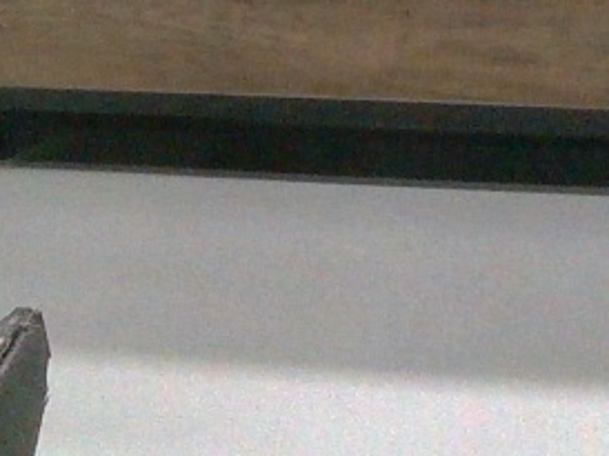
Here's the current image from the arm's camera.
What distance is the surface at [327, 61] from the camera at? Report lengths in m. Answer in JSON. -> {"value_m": 0.957}
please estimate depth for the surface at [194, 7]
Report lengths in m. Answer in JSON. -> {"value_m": 0.935}
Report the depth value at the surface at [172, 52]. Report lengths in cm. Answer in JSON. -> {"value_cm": 97.3}
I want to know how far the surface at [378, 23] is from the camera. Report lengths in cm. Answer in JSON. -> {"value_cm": 92.3}
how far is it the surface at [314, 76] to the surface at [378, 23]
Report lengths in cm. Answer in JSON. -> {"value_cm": 9.7}
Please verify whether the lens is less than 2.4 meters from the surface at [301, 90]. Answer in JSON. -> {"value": true}
